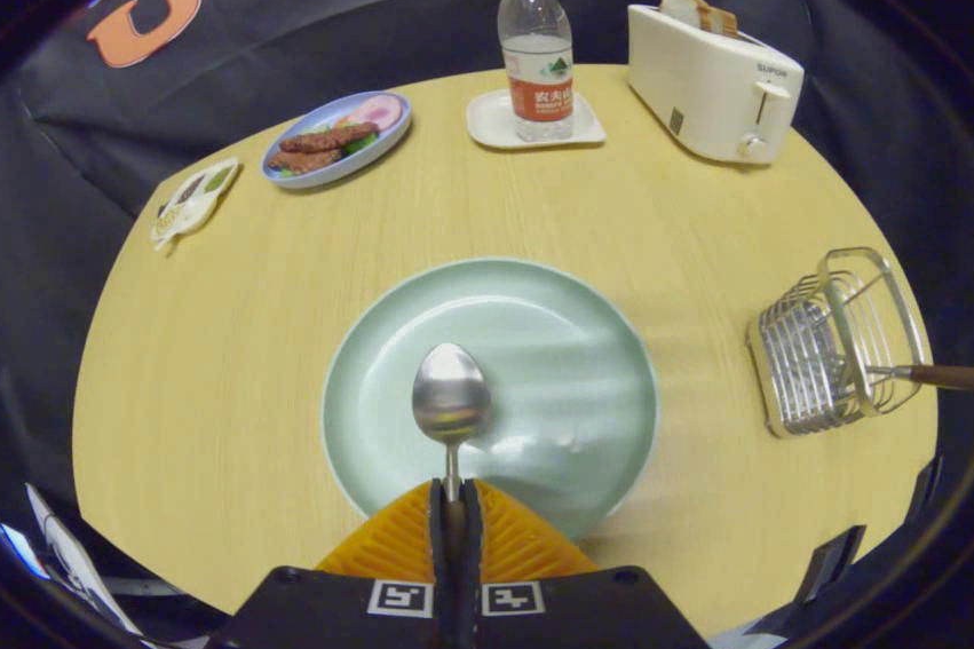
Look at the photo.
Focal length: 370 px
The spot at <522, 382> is 0.0 centimetres above the tabletop.
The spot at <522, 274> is 1.9 centimetres above the tabletop.
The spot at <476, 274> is 1.9 centimetres above the tabletop.
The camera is 22.6 centimetres above the tabletop.
